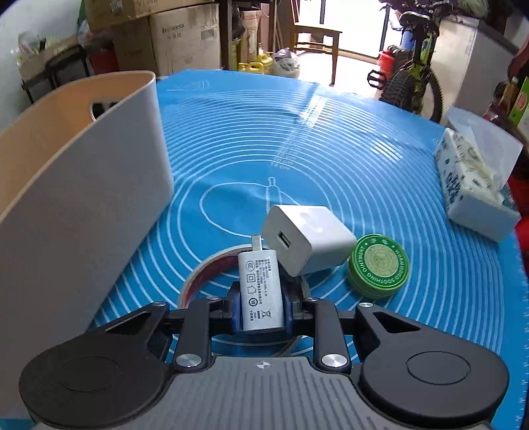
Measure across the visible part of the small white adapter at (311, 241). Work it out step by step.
True span ~ 5.1 cm
Opposite edges: (284, 205), (330, 267)
Apparent span = sqrt((330 - 284)**2 + (267 - 205)**2) = 77 px
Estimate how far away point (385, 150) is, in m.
0.27
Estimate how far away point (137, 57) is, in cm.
63.6
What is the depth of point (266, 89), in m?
0.37
